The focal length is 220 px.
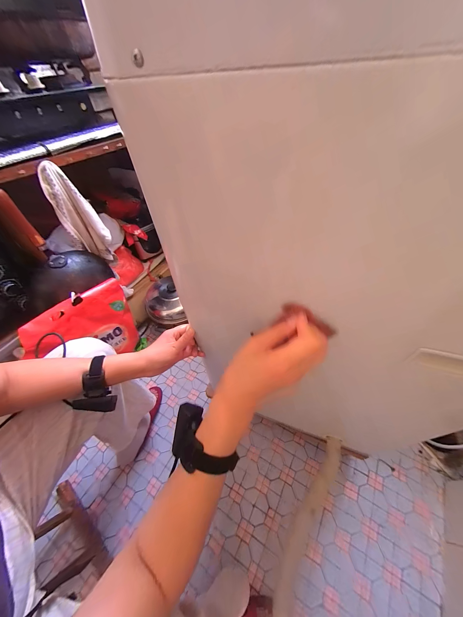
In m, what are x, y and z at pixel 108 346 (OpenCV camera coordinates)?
(-0.294, 0.092, 0.520)

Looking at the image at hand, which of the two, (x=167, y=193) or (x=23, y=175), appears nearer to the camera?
(x=167, y=193)

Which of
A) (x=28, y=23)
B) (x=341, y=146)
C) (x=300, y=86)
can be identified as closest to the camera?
(x=300, y=86)

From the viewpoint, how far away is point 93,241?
0.76 m

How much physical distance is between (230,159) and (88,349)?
0.48m

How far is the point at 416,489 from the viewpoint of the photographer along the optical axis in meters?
0.65

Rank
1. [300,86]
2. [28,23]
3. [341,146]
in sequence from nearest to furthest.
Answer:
[300,86] → [341,146] → [28,23]

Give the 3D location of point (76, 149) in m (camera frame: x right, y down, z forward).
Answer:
(-0.460, -0.472, 0.646)

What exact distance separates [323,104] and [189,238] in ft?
0.99

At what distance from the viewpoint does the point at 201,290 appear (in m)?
0.56

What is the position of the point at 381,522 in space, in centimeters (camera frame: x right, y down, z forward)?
(42.2, 60.3, 61.2)

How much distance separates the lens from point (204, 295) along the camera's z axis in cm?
57.3

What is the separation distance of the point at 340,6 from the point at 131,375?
1.805ft

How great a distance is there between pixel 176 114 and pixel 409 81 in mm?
292

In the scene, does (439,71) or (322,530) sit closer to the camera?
(439,71)

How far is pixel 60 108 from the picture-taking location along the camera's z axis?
0.58 meters

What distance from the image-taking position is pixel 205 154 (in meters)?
0.30

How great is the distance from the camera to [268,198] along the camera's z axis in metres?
0.41

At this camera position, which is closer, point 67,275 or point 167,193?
point 167,193

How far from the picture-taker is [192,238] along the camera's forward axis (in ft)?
1.54

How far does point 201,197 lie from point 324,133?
0.697ft

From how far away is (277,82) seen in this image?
23.1 cm

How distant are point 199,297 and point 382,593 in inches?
33.93
